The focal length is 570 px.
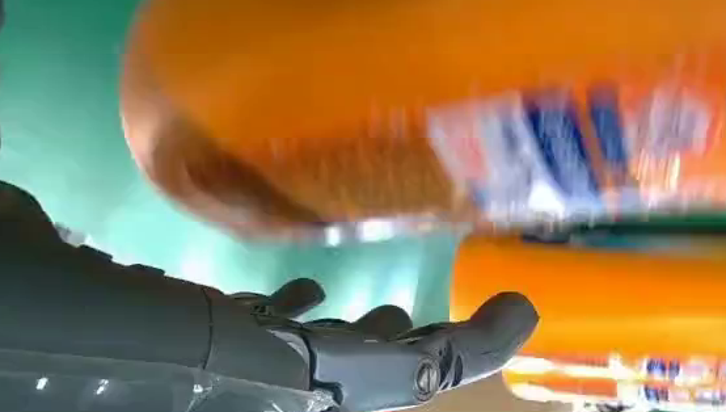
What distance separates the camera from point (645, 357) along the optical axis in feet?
0.880

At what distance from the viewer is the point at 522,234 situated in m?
0.312

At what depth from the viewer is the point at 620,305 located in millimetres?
264

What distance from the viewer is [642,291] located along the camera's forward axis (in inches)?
10.26

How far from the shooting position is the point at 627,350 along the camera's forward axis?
0.269 meters

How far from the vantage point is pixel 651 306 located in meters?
0.258
